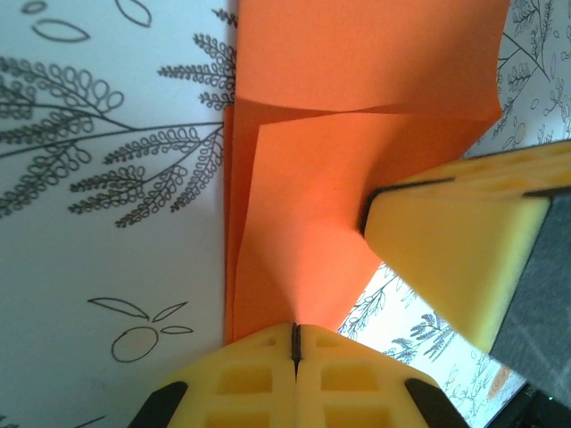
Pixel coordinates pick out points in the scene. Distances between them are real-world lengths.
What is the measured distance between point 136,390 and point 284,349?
3.1 centimetres

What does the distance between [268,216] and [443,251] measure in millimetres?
39

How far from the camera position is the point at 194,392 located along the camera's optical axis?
6.0 centimetres

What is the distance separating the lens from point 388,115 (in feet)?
0.290

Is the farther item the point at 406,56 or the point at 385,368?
the point at 406,56

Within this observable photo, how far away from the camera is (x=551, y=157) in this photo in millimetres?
88

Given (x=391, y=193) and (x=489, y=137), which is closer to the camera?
(x=391, y=193)

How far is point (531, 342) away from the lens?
0.230 feet

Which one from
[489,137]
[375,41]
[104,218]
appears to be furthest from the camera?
[489,137]

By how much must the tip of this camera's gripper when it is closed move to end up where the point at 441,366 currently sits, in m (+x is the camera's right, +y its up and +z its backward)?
(0.076, -0.043, -0.082)

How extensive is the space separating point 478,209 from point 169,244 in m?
0.061

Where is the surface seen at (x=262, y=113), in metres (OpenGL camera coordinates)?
(-0.005, 0.019, -0.067)

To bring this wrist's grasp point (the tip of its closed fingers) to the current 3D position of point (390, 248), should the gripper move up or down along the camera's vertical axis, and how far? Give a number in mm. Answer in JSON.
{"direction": "up", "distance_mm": 26}

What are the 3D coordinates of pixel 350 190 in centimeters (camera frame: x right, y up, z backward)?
(1.6, 0.6, -8.9)

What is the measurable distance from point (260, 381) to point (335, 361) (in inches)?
0.62

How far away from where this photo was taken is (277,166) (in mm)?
72

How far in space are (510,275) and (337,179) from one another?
41 millimetres

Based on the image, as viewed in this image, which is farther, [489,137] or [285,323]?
[489,137]

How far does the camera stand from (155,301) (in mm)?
67

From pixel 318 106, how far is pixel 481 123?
75mm

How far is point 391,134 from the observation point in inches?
3.60

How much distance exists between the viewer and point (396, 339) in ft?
0.444

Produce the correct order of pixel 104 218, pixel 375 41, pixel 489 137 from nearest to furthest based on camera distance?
pixel 104 218 < pixel 375 41 < pixel 489 137

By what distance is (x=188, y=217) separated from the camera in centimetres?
6.6

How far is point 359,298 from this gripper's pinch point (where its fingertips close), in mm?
28

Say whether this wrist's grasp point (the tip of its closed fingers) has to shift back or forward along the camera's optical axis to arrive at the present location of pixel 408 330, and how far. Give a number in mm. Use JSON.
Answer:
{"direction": "forward", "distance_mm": 45}

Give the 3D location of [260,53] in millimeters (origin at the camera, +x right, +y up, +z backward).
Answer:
(-5, 29, -63)
